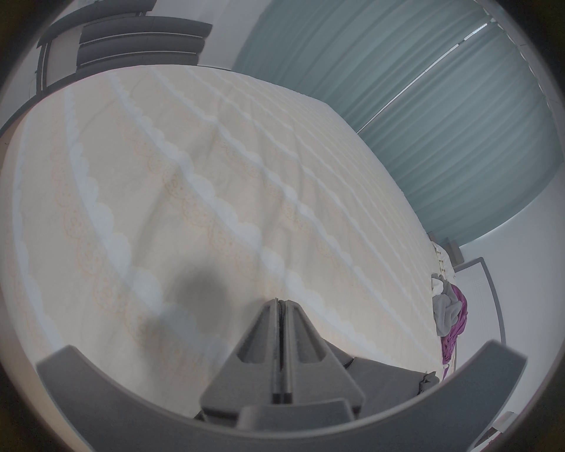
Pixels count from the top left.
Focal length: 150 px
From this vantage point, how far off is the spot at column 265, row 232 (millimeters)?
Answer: 134 millimeters or so.
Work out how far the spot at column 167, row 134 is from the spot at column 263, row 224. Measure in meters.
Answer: approx 0.137 meters
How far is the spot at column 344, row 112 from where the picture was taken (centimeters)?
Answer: Estimated at 113.0 centimeters.
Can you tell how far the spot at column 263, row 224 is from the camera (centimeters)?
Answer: Its depth is about 13.6 centimeters.
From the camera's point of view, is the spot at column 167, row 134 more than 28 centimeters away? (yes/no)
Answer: no
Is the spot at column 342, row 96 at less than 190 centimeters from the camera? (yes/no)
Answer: yes
